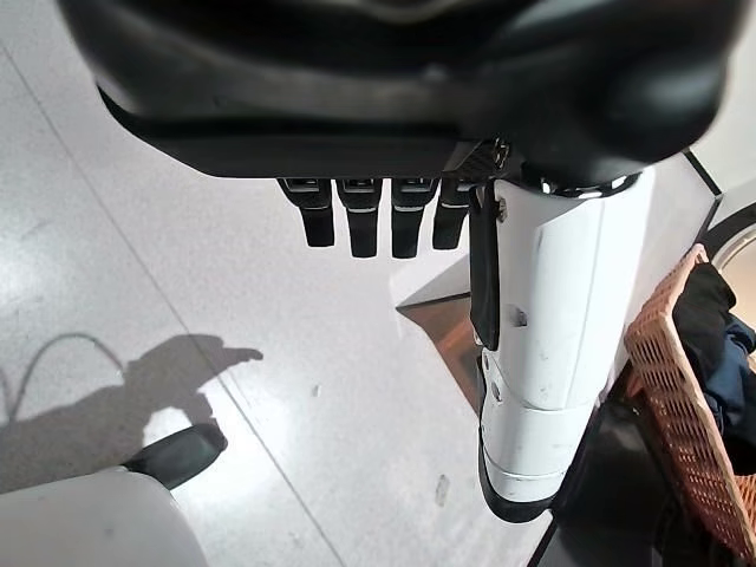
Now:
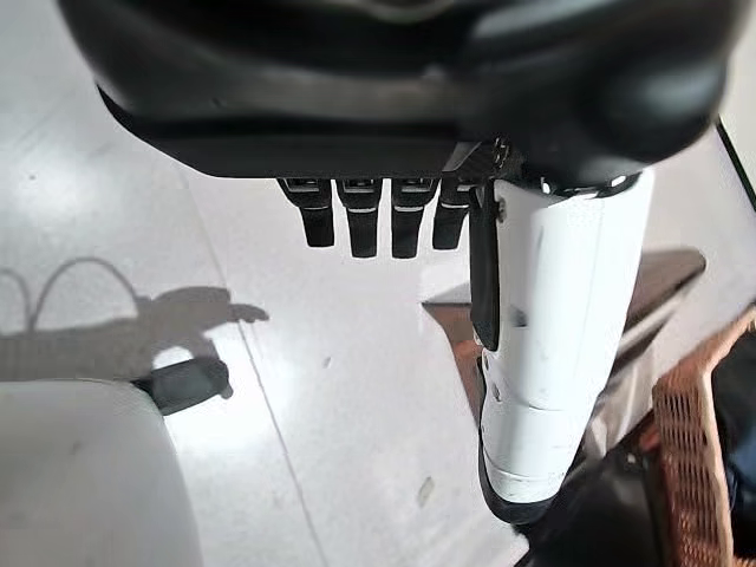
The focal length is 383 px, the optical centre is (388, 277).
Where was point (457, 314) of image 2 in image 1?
[433, 312]
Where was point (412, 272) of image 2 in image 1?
[381, 280]
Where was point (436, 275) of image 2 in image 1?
[404, 279]
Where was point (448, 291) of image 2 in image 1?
[418, 291]
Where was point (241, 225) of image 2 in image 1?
[198, 274]
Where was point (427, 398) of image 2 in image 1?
[422, 400]
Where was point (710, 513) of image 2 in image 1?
[704, 441]
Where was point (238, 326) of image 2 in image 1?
[216, 376]
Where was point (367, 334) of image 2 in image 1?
[350, 352]
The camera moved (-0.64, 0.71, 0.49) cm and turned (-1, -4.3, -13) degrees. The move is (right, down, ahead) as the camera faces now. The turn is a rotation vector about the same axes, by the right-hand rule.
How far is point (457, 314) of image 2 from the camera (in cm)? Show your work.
Match in image 1: (433, 312)
Lens distortion: small
Without the rotation = (433, 312) rotated by (1, 4.3, 13) degrees = (454, 318)
Parallax in y = 318 − 314 = 4 px, too small to triangulate
Depth by eye ≈ 69.3 cm
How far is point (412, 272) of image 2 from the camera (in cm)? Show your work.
Match in image 1: (381, 280)
Lens distortion: small
Without the rotation = (381, 280) rotated by (1, 4.3, 13) degrees = (410, 275)
Parallax in y = 275 − 272 = 3 px, too small to triangulate
Depth by eye ≈ 67.4 cm
